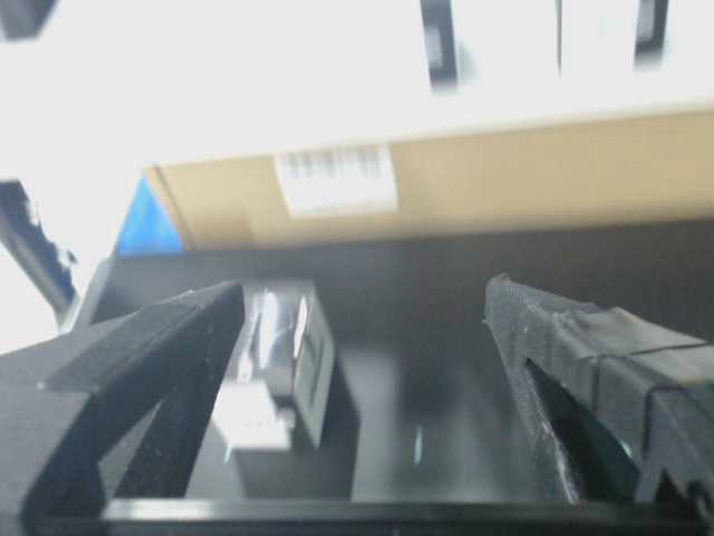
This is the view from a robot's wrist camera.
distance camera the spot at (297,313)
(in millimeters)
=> 350 millimetres
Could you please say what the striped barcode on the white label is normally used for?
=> Being scanned to identify an item
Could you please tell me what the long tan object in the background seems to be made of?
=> It seems to be made of cardboard.
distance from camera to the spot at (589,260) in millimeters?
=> 408 millimetres
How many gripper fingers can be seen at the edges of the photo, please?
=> Two gripper fingers
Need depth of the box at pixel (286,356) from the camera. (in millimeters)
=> 335 millimetres
